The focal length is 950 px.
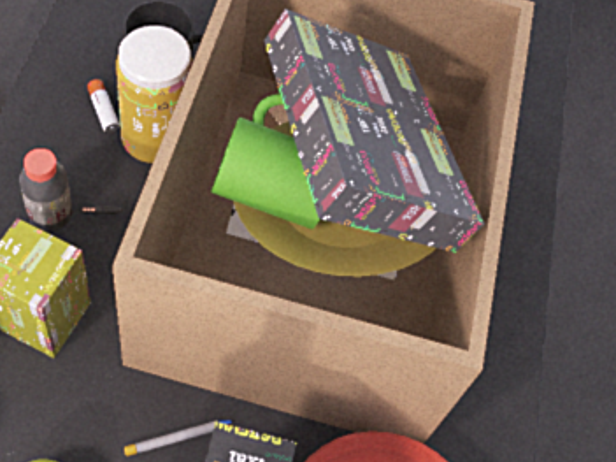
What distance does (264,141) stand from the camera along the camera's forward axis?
0.823 meters

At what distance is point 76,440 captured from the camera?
0.902 metres

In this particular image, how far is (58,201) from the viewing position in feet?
3.143

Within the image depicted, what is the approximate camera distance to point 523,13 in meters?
0.938

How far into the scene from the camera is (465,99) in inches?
42.49

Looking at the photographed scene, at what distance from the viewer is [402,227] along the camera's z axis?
78.4 cm

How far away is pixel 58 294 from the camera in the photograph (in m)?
0.860

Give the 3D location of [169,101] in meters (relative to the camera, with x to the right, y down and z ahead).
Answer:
(-0.141, -0.132, 0.956)

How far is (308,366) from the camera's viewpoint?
829 mm

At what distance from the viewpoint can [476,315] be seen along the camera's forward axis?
0.772 meters
